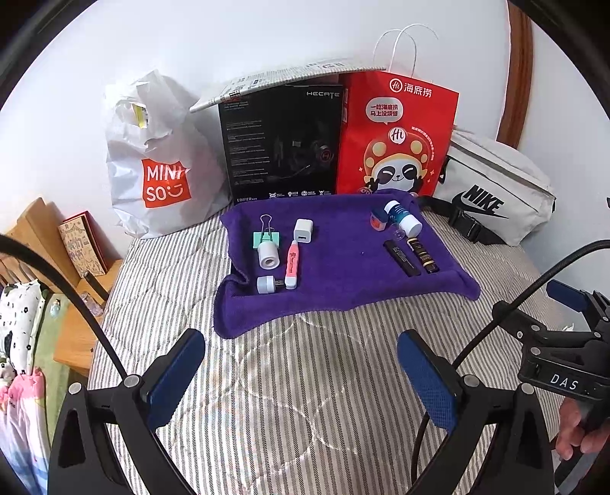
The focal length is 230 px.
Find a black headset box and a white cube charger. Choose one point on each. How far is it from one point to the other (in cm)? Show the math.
Black headset box: pixel (280, 133), depth ≈ 35.6 cm
White cube charger: pixel (304, 227), depth ≈ 36.4 cm
Difference across the image ≈ 17.3 cm
Depth difference = 36.4 - 35.6 = 0.8 cm
Distance = √(difference across the image² + depth difference²) = √(17.3² + 0.8²) = 17.3 cm
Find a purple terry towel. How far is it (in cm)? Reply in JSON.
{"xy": [346, 267], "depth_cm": 34.4}
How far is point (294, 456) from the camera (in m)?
0.179
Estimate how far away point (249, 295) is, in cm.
27.2
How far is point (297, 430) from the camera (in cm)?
19.9
